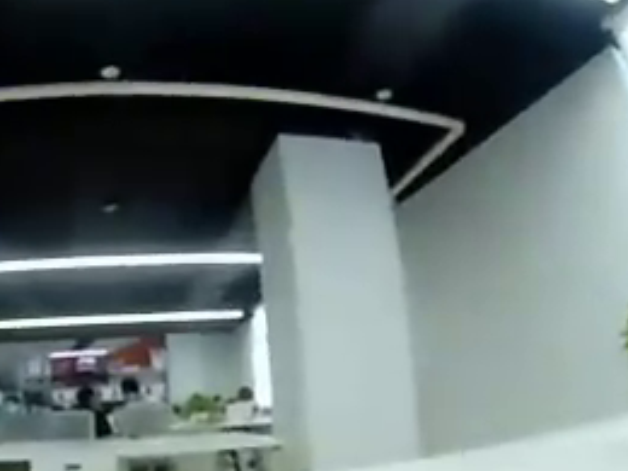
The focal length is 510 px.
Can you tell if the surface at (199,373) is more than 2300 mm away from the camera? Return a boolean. True
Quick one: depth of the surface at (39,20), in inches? Maybe 76.1 in.
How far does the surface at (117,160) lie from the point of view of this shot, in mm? Looks like 3119 mm.
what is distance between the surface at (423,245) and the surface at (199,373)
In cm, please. Approximately 231.3 cm.
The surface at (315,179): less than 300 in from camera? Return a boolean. True
